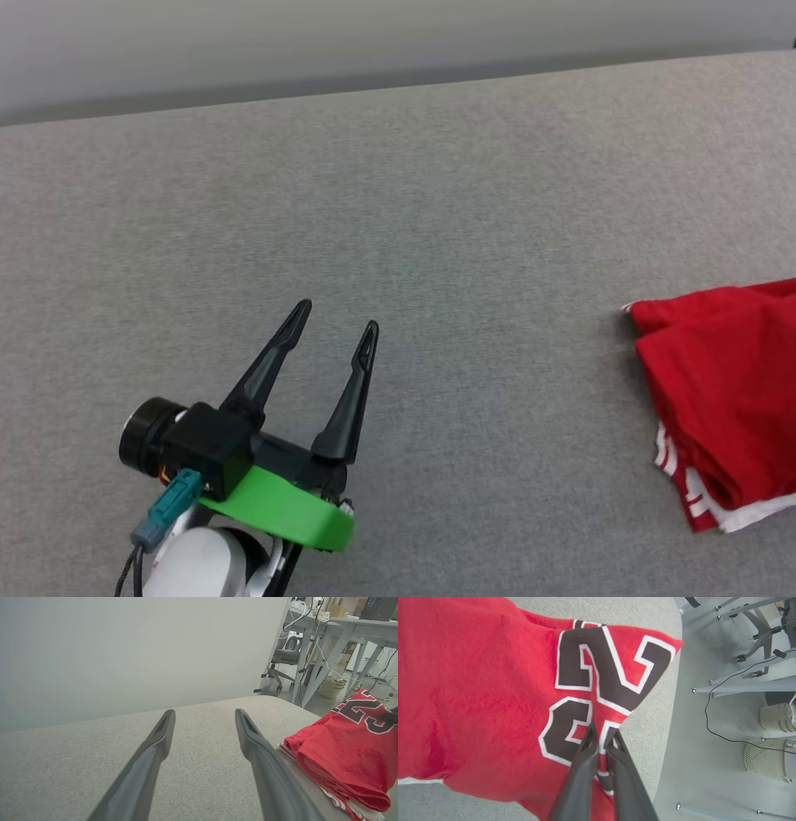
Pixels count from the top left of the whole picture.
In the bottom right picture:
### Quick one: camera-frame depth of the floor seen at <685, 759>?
99.1 cm

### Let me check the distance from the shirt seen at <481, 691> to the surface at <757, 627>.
198.2 cm

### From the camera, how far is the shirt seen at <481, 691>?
11.9 cm

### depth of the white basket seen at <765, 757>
114.6 cm

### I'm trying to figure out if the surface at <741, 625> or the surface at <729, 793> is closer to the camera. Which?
the surface at <729, 793>

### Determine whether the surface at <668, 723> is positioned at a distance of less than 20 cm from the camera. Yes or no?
no

